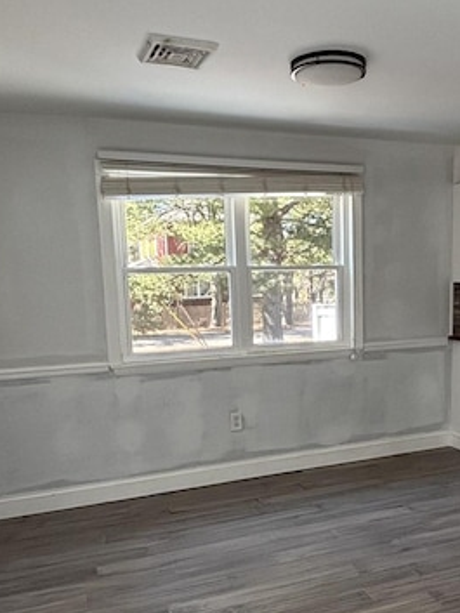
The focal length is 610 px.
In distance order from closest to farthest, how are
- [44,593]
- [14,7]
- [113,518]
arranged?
[14,7] < [44,593] < [113,518]

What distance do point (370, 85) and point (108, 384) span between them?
7.79ft

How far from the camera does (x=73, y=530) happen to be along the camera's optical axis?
355 cm

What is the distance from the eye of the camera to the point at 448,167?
464cm

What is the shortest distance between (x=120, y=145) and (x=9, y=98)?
67cm

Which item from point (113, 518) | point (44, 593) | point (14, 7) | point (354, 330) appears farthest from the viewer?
point (354, 330)

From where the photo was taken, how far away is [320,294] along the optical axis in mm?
4444

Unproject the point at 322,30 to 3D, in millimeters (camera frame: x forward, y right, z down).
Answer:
(2454, 380, -1078)

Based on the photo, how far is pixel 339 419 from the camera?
445cm

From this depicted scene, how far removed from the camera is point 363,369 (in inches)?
177

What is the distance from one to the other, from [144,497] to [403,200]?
112 inches

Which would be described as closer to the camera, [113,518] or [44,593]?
[44,593]

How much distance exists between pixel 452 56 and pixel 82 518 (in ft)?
10.6

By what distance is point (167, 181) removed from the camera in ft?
13.0

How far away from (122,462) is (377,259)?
2.32 metres

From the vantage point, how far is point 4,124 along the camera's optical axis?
150 inches

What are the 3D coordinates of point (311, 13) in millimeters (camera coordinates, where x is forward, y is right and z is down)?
(2293, 316, -1067)

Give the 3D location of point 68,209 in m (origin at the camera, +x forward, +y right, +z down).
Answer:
(3.90, -0.95, -0.57)

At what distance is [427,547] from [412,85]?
2420 mm

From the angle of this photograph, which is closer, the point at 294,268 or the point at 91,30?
the point at 91,30

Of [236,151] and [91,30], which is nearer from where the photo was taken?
[91,30]

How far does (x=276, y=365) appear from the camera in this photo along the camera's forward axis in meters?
4.29

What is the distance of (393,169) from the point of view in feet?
14.8
